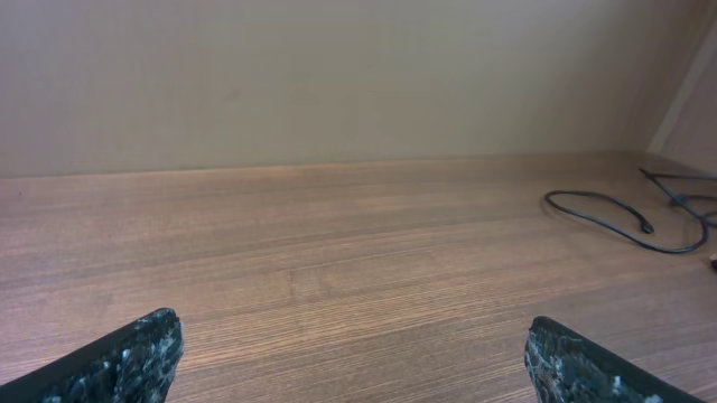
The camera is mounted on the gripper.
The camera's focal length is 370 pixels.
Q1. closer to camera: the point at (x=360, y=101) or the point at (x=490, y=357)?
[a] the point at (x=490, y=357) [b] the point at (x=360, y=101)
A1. a

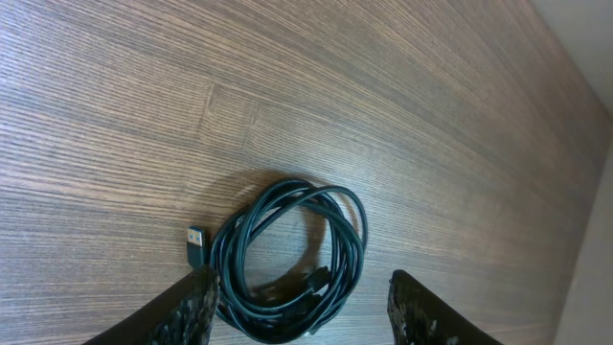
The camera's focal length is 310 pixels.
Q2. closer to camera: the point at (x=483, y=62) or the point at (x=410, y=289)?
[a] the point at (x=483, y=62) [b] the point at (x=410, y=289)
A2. b

